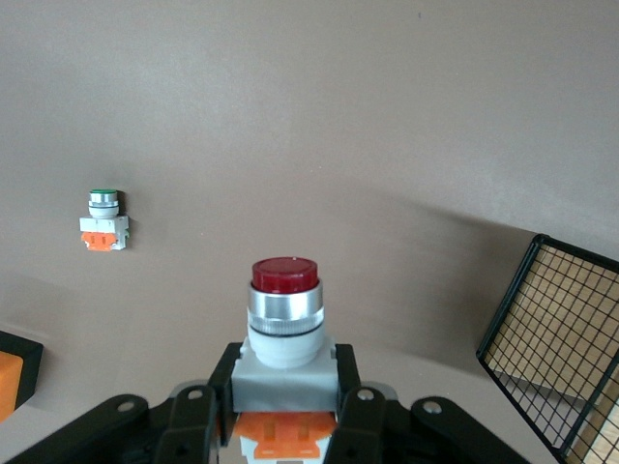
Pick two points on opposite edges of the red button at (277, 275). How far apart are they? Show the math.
True size ≈ 2.2 cm
Endpoints: (252, 275), (316, 275)
Size in the image = 316 - 252 = 64 px
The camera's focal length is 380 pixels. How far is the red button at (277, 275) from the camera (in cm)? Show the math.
Depth = focal length * true size / size in the image = 380 * 2.2 / 64 = 13.1 cm
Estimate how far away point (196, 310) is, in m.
0.434
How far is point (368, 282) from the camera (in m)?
0.420
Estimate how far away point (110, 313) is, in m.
0.438
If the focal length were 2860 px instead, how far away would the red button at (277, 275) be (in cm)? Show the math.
Depth = focal length * true size / size in the image = 2860 * 2.2 / 64 = 98.3 cm
